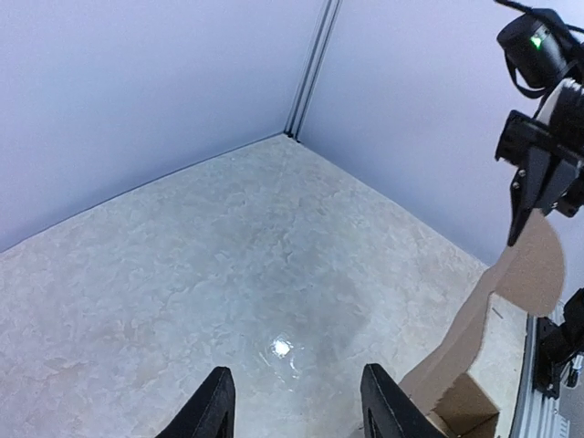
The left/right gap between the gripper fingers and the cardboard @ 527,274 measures 13.9 centimeters to the right.
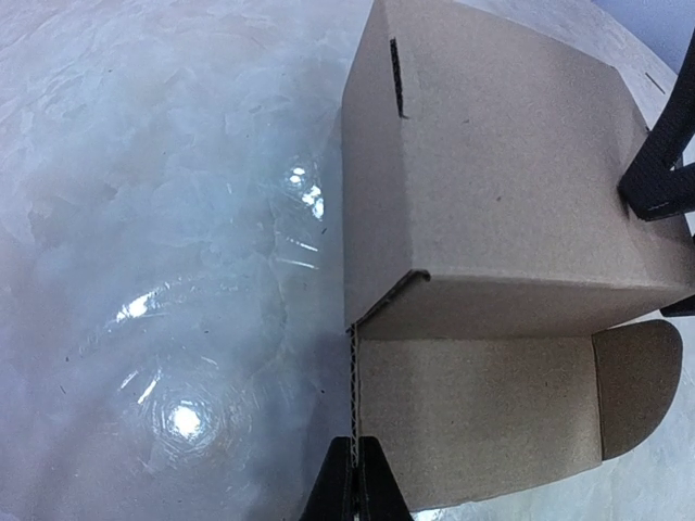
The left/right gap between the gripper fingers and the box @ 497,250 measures 2.8 centimeters to the right.
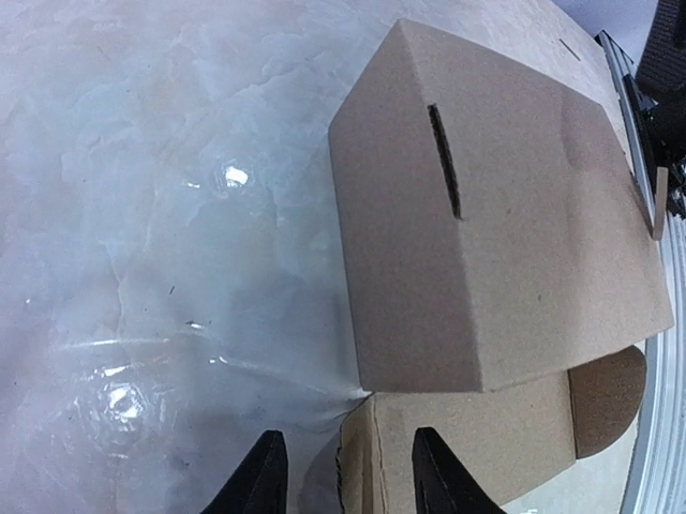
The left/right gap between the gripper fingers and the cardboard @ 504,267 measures 3.4 centimeters to the right.
